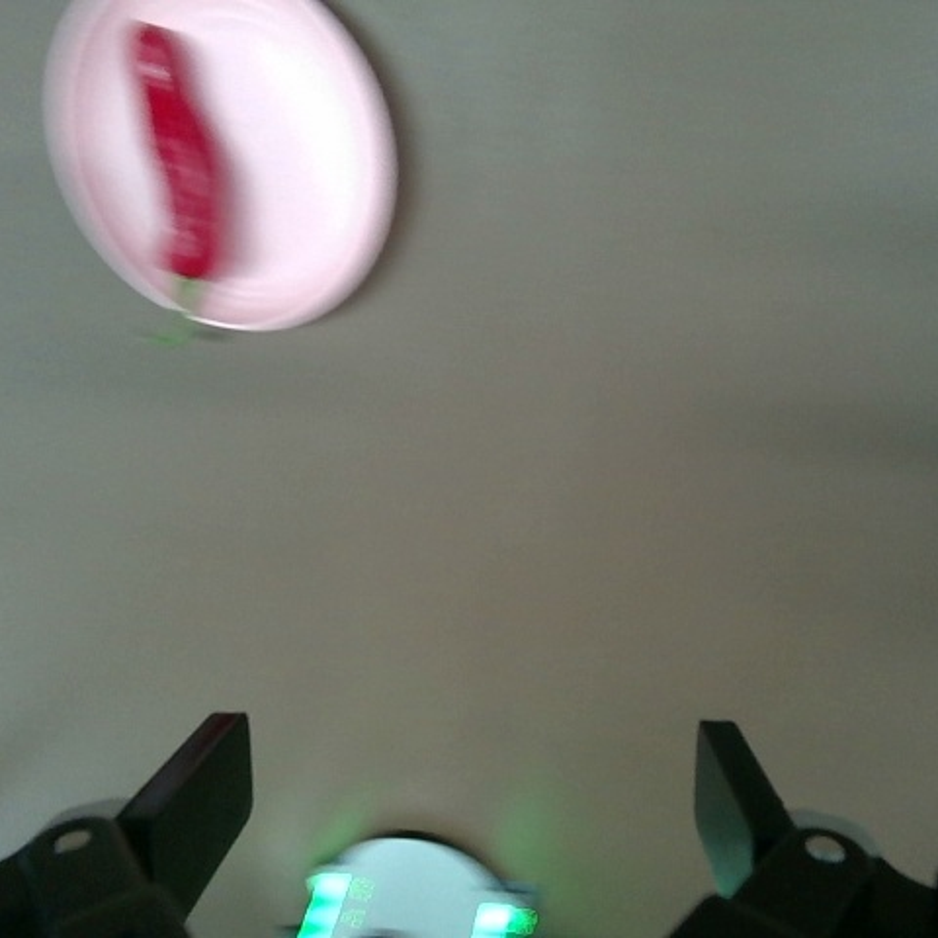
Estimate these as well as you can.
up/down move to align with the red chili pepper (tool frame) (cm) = up 22.5
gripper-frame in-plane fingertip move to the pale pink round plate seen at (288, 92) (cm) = left 12.1, up 25.4
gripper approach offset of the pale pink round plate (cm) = 28.0
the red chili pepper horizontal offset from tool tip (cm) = left 17.7
